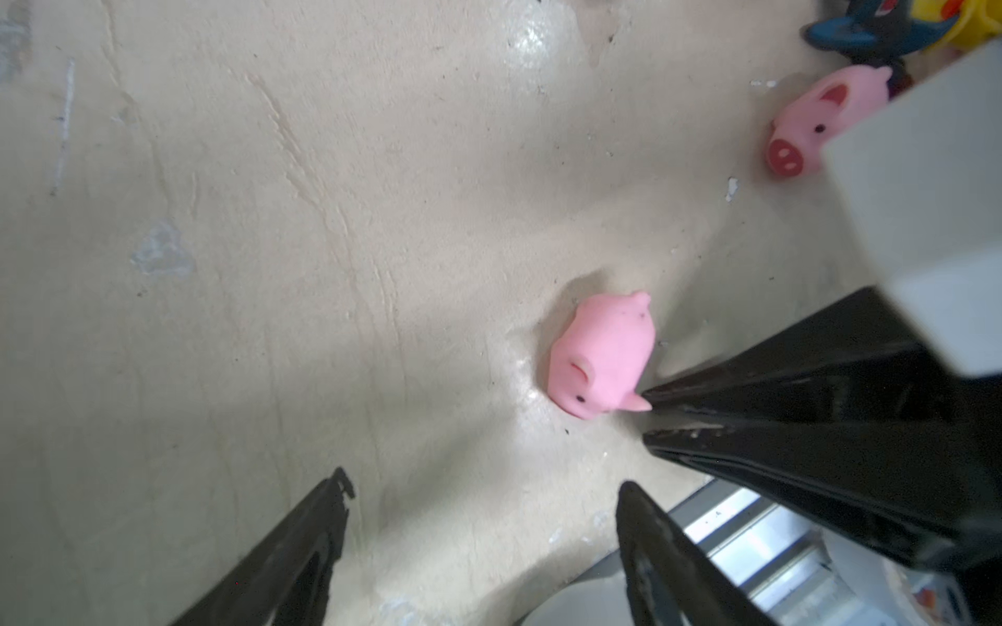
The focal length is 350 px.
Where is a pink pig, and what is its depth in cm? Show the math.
Pixel: (600, 355)
Opposite edges: (550, 351), (648, 357)
Apparent size = √((648 − 550)² + (357 − 351)²) = 98 px
Real size ≈ 3.4 cm
Depth = focal length × real size / apparent size = 350 × 3.4 / 98 = 12.1 cm
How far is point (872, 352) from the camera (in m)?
0.095
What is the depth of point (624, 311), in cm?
12.3
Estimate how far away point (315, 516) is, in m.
0.081
